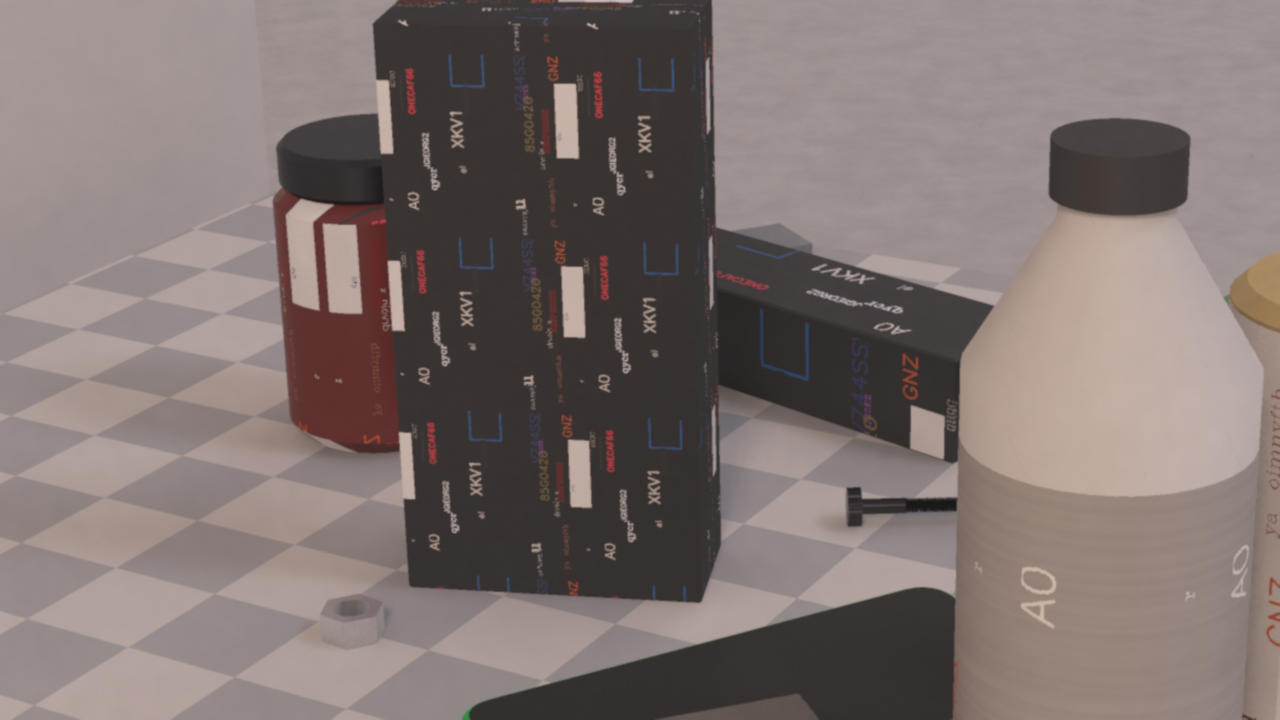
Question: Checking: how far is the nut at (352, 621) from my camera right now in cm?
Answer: 72.3

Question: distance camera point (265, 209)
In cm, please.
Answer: 110.7

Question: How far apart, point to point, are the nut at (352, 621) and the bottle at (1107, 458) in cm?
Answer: 25.2

